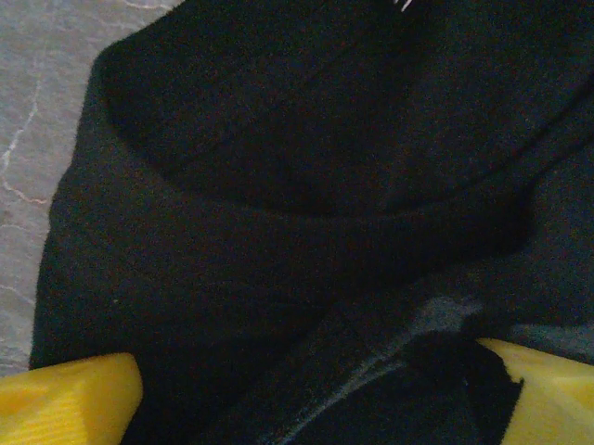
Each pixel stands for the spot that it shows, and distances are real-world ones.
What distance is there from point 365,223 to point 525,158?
48 mm

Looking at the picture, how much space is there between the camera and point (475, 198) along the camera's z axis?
0.312ft

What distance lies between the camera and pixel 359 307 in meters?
0.09

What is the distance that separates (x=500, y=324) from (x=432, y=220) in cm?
3.5

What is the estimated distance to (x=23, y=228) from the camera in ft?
0.28

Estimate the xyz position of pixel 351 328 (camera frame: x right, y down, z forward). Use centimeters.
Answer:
(1.5, 2.6, 9.1)

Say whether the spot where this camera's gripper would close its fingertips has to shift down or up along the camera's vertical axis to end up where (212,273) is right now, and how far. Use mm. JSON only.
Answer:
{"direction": "up", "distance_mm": 22}

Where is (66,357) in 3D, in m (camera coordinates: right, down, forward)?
(-0.056, 0.033, 0.089)

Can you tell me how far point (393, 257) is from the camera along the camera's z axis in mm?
94

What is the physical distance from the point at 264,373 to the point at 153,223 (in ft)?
0.16

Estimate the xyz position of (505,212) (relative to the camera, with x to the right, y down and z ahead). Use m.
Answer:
(0.057, -0.003, 0.097)

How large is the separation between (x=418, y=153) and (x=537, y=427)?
0.204ft

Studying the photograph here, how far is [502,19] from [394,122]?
37 mm

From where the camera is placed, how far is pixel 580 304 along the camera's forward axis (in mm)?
97

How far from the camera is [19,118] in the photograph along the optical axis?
0.08 meters

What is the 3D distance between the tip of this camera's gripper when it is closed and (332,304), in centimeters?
1.7

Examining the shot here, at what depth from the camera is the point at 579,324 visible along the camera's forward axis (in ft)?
0.33

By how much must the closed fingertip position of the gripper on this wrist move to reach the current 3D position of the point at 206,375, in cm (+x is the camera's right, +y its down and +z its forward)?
(-2.3, 0.5, 0.0)

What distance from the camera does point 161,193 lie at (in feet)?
0.28

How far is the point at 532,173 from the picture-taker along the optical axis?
9.7 centimetres

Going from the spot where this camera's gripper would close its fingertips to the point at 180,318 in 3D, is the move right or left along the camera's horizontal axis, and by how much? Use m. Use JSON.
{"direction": "left", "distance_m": 0.029}

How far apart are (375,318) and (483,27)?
0.254 ft
